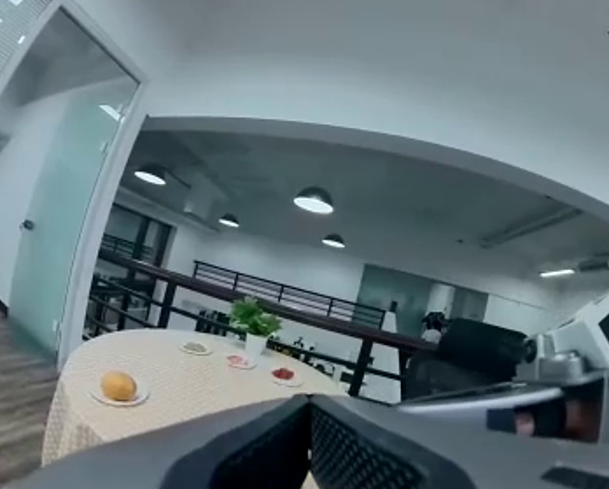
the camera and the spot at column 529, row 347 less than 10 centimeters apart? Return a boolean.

false

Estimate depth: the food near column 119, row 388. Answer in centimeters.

49.8 centimeters

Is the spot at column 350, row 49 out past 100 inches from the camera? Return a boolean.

false

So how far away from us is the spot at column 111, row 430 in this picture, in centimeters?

39.1 centimeters

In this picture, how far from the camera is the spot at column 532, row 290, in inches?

227.6 inches

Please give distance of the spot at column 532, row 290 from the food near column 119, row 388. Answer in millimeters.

8526 millimeters

